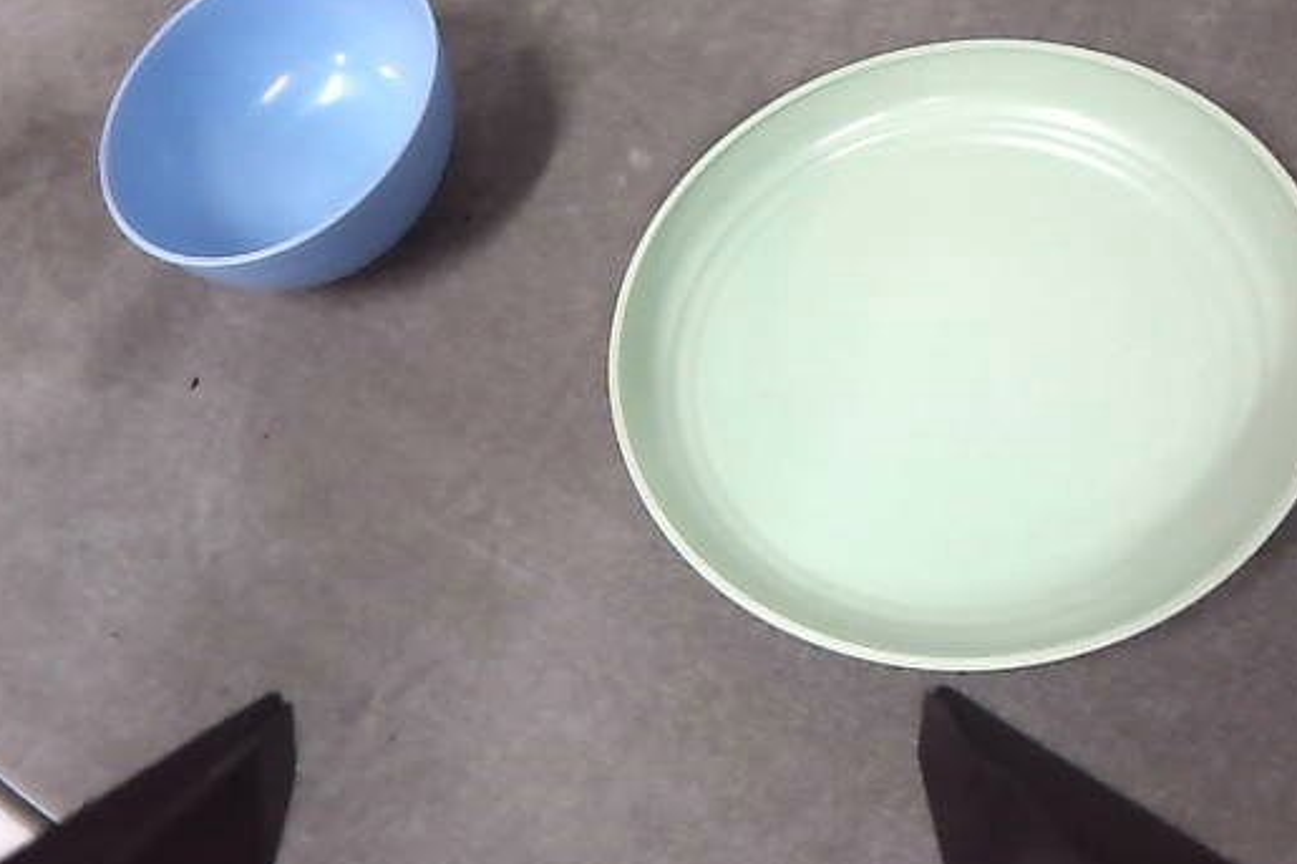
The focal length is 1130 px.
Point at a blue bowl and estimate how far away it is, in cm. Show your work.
Pixel: (275, 142)
Edges: (99, 169), (449, 81)
Size in pixels = √((449 - 99)² + (169 - 81)²) = 361 px
Actual size ≈ 13.2 cm
Distance from the camera = focal length · actual size / size in pixels = 1130 · 13.2 / 361 = 41.3 cm
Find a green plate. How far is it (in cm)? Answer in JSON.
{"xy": [975, 346], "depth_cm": 34.5}
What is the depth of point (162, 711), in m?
0.384
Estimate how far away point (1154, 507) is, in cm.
31.2
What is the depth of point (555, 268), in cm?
40.7
